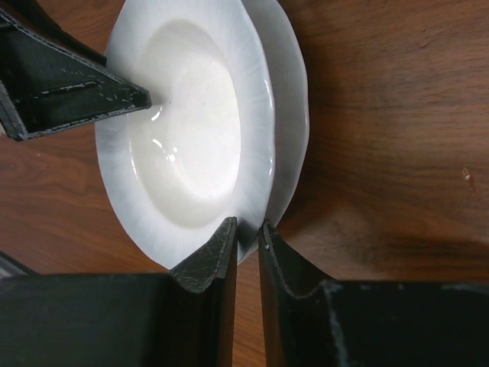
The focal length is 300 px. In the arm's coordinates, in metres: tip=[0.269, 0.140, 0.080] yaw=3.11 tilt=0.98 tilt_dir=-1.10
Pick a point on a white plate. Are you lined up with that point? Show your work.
White plate: at (187, 164)
Spot straight below the gripper: (306, 209)
Gap right in the picture ≈ -0.081 m
Gap up in the picture ≈ 0.030 m
Picture right, in the arm's axes = (cos(yaw), sin(yaw)) = (cos(3.11), sin(3.11)) = (-1.000, 0.032)
Picture up, in the arm's axes = (-sin(yaw), cos(yaw)) = (-0.032, -1.000)
Move = gap right × picture right + gap up × picture up = -0.081 × (-1.000, 0.032) + 0.030 × (-0.032, -1.000) = (0.080, -0.033) m
Goal = tip + move = (0.269, 0.140) + (0.080, -0.033) = (0.349, 0.107) m
Length of the move = √(0.080² + (-0.033)²) = 0.087 m
Lined up (within 0.02 m)? 0.087 ≥ 0.02, so no
